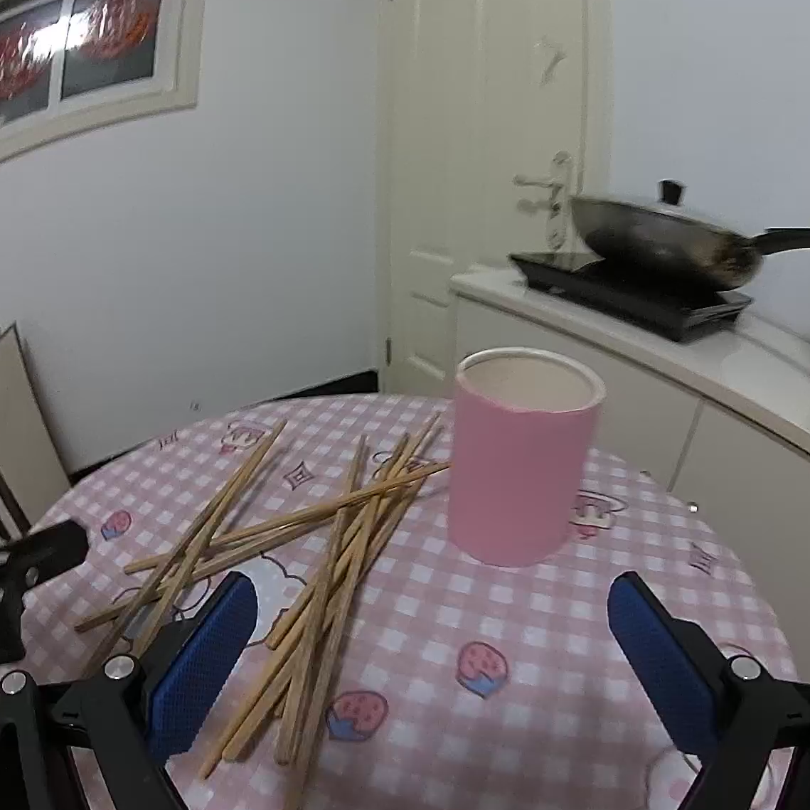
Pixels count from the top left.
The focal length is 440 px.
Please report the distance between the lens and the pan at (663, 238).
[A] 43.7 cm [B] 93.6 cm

A

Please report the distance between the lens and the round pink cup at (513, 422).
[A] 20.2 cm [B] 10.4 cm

A

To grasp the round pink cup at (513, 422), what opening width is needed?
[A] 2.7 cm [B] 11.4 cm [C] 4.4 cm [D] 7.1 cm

D

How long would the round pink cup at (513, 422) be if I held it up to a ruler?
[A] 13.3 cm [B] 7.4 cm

A

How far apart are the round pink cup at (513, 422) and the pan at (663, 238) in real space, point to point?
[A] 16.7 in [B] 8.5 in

A

